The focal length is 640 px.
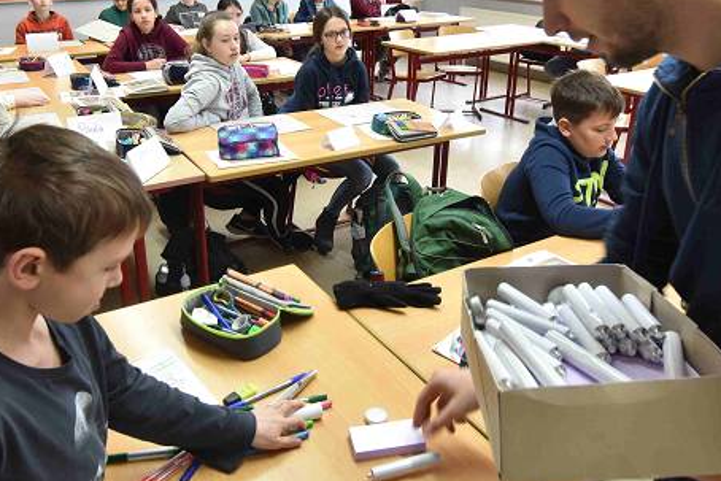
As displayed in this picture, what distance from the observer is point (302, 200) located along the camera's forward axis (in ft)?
14.1

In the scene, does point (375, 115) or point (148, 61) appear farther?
point (148, 61)

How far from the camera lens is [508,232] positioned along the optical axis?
223cm

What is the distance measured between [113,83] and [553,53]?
4.62 metres

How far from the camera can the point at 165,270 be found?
3.16 metres

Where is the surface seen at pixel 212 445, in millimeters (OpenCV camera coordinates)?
(-249, 338, 1091)

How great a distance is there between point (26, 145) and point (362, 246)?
2572 mm

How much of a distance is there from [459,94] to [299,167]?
4850 millimetres

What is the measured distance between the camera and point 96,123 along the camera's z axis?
9.60 ft

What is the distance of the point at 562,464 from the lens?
27.7 inches

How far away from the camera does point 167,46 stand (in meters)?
4.70

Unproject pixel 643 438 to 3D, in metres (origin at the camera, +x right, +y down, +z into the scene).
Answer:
(0.29, 0.20, 0.69)

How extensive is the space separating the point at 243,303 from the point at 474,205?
95cm

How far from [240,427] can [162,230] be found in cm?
289

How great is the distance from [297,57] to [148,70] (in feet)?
7.70

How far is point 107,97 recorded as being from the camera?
3.43 meters

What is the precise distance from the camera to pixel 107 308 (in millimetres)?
2968

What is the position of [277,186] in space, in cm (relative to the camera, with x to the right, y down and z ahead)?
(-47, -31, 353)

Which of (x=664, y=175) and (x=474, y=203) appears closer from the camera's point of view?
(x=664, y=175)

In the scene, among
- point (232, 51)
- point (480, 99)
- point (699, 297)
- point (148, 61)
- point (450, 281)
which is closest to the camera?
point (699, 297)

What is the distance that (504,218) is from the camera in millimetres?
2249

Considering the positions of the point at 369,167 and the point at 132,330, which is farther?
the point at 369,167

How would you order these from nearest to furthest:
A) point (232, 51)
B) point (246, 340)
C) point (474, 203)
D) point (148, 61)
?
1. point (246, 340)
2. point (474, 203)
3. point (232, 51)
4. point (148, 61)
